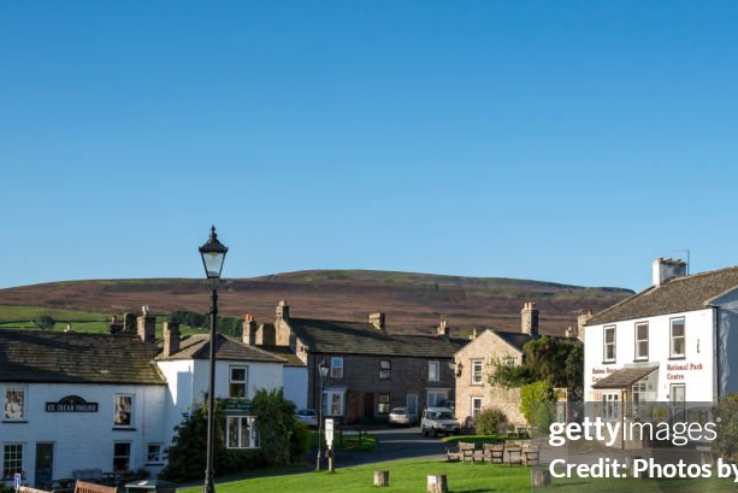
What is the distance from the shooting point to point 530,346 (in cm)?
6036

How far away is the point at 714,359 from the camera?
42680 mm

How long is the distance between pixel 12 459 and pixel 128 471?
5.41 metres

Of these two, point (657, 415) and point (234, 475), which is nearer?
point (657, 415)

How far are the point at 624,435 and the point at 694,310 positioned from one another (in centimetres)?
1396

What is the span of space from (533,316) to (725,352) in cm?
2700

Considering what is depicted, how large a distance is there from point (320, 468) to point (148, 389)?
11.5 m

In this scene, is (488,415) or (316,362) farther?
(316,362)

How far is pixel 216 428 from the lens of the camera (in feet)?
163

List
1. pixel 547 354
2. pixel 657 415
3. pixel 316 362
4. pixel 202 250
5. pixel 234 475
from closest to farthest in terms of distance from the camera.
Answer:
1. pixel 202 250
2. pixel 657 415
3. pixel 234 475
4. pixel 547 354
5. pixel 316 362

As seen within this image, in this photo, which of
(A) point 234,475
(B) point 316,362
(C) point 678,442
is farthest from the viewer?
(B) point 316,362

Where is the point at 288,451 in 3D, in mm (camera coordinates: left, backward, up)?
(4012, -50219, -10181)

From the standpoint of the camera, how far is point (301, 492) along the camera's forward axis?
1305 inches

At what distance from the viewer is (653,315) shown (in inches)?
1841

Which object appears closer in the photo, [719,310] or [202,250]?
[202,250]

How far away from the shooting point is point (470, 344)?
6787cm

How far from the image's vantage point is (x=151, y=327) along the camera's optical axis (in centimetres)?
6083

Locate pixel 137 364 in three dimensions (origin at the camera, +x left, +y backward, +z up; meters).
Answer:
(11.97, -52.97, -6.14)

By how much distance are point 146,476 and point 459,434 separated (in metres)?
21.0

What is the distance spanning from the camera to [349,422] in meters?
76.4

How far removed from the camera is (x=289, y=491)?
3446cm

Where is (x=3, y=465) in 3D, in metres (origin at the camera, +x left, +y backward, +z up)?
(16.88, -47.11, -10.13)

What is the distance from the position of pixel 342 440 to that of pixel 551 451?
84.1ft
